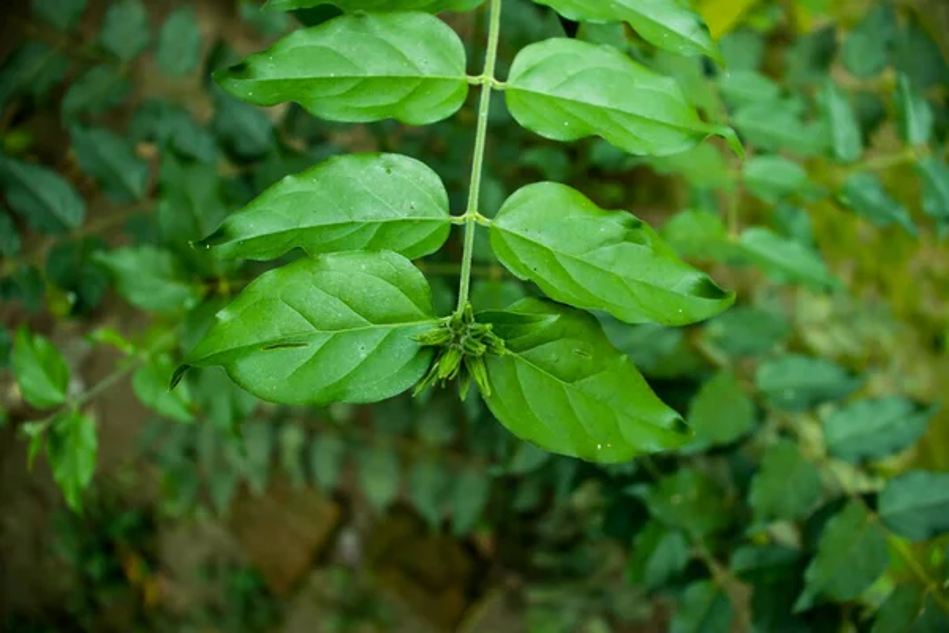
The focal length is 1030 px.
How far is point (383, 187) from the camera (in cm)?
29.2
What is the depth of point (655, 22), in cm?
29.4
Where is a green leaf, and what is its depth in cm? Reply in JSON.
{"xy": [325, 331], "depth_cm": 27.6}
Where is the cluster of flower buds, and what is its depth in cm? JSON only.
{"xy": [461, 352], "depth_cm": 28.4}
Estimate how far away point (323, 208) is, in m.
0.287
